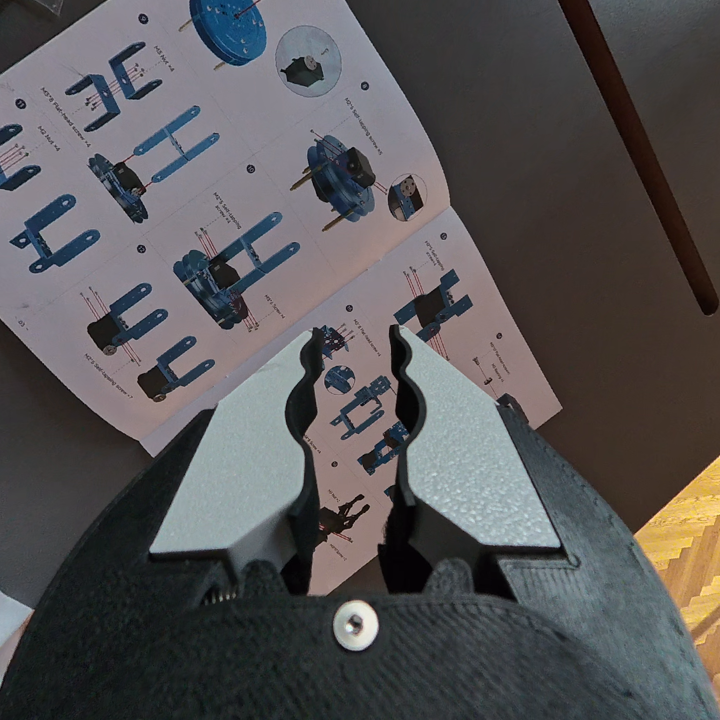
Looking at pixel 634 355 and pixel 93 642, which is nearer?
pixel 93 642

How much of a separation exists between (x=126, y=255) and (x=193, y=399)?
10.3 cm

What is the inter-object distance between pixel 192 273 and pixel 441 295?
0.589 ft

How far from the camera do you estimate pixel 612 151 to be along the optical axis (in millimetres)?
299

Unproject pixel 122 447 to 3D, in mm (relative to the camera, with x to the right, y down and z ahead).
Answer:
(-170, 63, 268)

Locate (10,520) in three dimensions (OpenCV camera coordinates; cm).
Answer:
(-24.5, 11.2, 26.2)

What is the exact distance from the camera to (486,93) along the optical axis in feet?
0.881

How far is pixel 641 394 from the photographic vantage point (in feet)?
1.188

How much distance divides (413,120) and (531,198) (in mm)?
114

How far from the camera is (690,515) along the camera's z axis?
2.149 metres

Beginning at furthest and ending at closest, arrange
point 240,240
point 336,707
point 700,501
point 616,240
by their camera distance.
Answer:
point 700,501 > point 616,240 > point 240,240 > point 336,707

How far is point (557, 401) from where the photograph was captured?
0.342 metres

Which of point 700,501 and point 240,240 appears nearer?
point 240,240

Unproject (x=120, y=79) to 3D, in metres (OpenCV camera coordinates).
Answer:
(-0.140, -0.163, 0.221)

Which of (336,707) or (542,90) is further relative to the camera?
(542,90)

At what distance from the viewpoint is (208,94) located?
0.754 ft

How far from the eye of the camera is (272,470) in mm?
77

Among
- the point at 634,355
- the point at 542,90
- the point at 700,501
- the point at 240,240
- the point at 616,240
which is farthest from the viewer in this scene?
the point at 700,501

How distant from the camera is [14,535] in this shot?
0.265 meters

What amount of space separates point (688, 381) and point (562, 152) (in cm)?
26.2

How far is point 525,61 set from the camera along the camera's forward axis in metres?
0.269

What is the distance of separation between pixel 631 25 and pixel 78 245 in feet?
1.369

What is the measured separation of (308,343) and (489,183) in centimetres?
23.4
